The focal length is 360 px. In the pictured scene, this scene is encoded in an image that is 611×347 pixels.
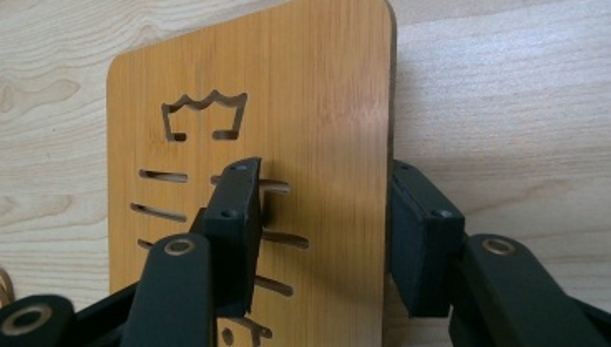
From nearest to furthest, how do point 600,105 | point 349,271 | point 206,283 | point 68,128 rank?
point 206,283, point 349,271, point 600,105, point 68,128

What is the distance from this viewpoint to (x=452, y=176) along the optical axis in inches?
4.82

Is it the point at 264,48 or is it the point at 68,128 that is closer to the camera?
the point at 264,48

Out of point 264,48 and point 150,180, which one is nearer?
point 264,48

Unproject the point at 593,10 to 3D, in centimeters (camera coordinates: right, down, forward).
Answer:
(8.3, -4.7, 10.7)

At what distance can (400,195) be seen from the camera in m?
0.079

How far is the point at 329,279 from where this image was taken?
0.292 ft

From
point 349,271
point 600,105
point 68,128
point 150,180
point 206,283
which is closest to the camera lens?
point 206,283

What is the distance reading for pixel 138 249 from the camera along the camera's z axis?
153 mm

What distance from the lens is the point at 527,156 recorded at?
11.5 centimetres

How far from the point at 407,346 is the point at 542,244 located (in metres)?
0.056

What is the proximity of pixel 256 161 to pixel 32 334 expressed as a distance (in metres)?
0.058

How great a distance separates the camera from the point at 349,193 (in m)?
0.085

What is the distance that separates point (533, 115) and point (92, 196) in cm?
19.2

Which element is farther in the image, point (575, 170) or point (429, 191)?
point (575, 170)

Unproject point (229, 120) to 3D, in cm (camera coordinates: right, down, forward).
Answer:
(-2.2, -1.6, 10.5)

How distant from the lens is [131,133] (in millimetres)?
150

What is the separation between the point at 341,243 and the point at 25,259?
0.204 metres

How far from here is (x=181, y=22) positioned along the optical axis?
0.154 metres

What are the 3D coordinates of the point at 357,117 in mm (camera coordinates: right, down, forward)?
(12, -13, 82)

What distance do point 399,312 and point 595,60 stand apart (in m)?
0.100

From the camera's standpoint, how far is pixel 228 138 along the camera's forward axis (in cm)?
11.0

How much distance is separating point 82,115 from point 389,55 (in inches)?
6.48
